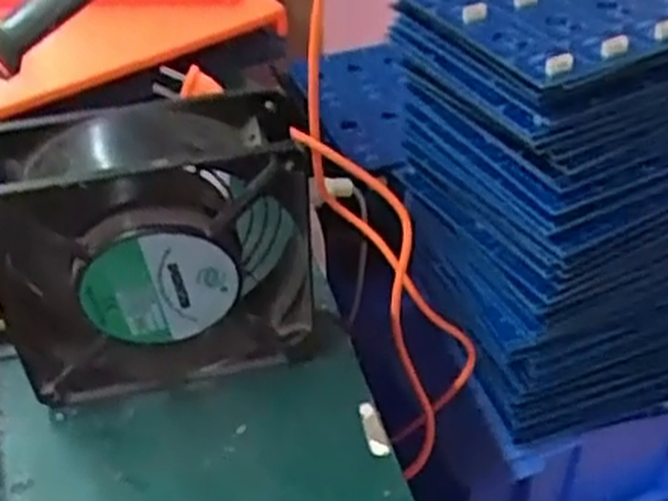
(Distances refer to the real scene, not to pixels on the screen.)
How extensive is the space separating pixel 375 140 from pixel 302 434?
502 millimetres

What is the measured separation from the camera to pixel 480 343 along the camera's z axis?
0.730 m

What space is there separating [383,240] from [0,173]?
0.327 m

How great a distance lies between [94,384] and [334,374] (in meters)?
0.102

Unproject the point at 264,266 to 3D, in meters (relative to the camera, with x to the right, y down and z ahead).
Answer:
(-0.031, 0.007, 0.408)

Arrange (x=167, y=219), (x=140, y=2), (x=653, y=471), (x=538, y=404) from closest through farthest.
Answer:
(x=167, y=219)
(x=140, y=2)
(x=538, y=404)
(x=653, y=471)

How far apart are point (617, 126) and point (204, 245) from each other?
12.96 inches

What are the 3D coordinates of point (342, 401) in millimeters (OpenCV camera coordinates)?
(4, 64, 378)

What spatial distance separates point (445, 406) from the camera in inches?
27.82

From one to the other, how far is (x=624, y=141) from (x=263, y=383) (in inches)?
12.06

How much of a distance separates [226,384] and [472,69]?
1.069ft

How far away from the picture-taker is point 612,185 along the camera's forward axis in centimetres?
57.0

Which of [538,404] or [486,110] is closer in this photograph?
[486,110]

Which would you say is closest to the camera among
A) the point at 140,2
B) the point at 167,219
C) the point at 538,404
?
the point at 167,219

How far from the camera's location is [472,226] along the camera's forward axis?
2.230ft

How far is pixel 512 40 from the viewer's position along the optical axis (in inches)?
22.17

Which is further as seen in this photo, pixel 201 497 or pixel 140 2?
pixel 140 2

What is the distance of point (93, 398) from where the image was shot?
1.242 feet

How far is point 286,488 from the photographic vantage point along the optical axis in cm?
34.9

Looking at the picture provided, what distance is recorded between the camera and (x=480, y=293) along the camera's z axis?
2.299ft

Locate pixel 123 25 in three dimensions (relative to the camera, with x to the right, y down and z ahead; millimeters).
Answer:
(-135, -144, 573)

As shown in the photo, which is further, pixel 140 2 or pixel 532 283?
pixel 532 283

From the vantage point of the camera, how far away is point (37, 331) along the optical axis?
1.177 ft
